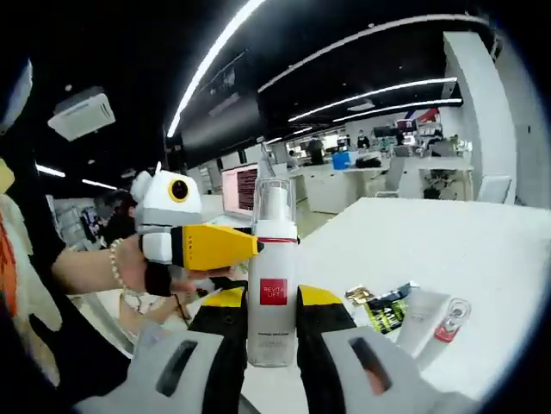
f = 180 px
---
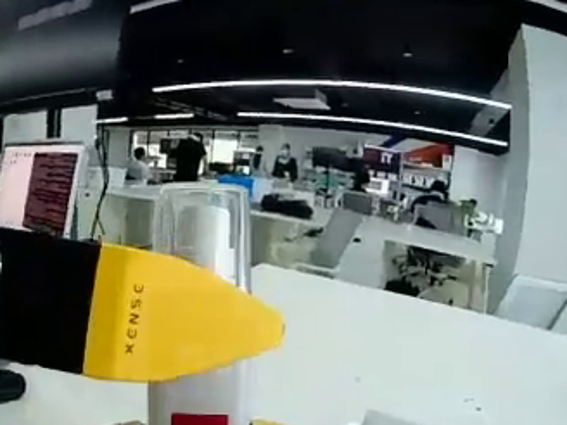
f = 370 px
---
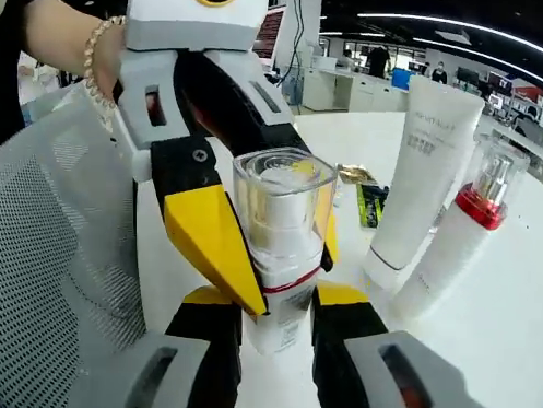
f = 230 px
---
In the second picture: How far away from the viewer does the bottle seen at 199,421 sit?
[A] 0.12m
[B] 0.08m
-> B
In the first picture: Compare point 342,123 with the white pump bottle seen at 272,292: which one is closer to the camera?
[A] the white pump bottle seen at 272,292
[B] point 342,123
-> A
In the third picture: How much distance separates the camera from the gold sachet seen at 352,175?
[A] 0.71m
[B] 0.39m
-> B
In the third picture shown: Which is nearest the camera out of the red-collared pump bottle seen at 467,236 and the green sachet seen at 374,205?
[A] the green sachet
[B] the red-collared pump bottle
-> B
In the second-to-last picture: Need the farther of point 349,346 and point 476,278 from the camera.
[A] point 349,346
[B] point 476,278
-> B
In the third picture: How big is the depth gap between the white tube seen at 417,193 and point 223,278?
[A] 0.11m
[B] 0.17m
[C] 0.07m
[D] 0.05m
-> C
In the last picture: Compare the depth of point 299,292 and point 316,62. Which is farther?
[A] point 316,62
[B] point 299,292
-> A
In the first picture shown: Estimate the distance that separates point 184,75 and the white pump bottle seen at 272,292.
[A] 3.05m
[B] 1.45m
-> A
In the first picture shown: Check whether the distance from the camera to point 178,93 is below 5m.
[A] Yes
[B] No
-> A
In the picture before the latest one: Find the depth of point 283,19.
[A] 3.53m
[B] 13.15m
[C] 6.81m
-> A
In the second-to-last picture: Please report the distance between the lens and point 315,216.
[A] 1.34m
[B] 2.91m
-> B
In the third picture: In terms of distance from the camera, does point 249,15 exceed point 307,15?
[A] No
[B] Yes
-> A
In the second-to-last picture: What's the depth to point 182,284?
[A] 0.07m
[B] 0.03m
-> A
